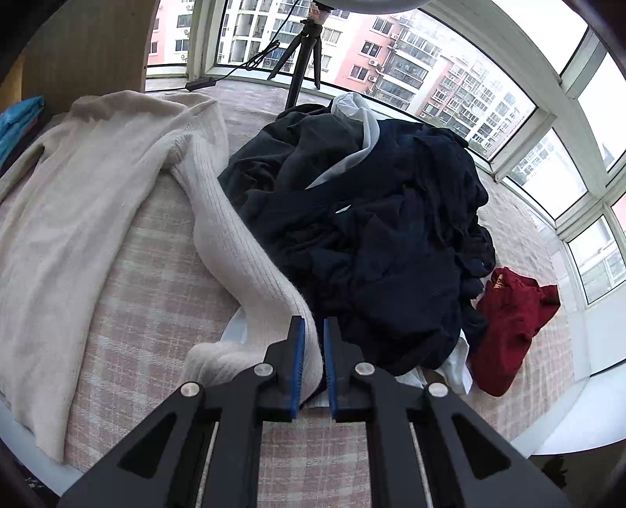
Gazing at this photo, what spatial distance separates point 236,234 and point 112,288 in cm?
14.2

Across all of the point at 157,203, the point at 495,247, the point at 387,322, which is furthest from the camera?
the point at 495,247

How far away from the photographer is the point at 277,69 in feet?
1.252

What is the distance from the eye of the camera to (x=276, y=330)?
0.525 ft

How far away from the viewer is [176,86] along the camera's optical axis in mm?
351

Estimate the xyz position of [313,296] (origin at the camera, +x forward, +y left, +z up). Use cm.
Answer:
(17.1, 0.0, -2.7)

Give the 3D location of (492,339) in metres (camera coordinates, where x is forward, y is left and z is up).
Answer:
(0.224, -0.222, -0.099)

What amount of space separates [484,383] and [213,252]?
1.147ft

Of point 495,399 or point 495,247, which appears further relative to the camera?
point 495,247

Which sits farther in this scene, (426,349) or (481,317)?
(481,317)

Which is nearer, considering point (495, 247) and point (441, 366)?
point (441, 366)

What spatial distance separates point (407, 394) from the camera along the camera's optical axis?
6.6 centimetres

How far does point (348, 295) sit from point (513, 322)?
0.813ft

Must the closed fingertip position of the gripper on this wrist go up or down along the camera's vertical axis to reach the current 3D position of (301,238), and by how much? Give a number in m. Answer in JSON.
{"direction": "up", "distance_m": 0.053}

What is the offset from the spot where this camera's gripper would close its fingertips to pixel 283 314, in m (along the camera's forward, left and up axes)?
(0.029, 0.021, -0.001)

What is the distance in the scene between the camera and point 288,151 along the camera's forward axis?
0.238m

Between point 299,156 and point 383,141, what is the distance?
0.093m

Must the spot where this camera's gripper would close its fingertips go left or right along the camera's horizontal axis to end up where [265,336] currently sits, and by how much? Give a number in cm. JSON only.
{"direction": "left", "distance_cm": 3.4}

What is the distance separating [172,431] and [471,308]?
0.337 metres

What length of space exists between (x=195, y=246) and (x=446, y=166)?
0.870ft

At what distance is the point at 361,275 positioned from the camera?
0.536 feet

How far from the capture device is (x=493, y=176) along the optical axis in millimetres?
591

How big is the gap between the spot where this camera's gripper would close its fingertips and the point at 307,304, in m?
0.043

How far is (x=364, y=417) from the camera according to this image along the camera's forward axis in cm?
6.3

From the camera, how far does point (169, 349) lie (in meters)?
0.170

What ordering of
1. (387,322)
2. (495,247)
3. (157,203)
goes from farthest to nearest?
(495,247), (157,203), (387,322)

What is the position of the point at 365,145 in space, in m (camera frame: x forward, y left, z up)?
(0.214, -0.052, 0.112)
